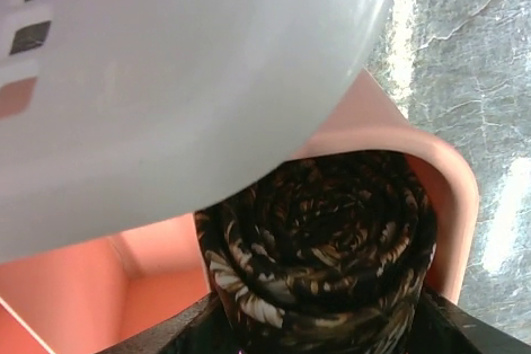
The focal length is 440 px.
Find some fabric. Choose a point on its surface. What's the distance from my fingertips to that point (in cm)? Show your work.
Where the fingertips would meet: at (320, 288), depth ≈ 14.9 cm
Fabric: at (320, 253), depth ≈ 9.9 cm
Forward = object depth - fingertip depth = 9.9 - 14.9 = -5.0 cm
Right of the fingertips ≈ 0.1 cm
Down from the fingertips ≈ -1.4 cm
Distance = √(forward² + right² + down²) = √((-5.0)² + 0.1² + (-1.4)²) = 5.2 cm
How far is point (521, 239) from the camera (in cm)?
25.4
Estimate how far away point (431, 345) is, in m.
0.109
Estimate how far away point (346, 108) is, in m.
0.092
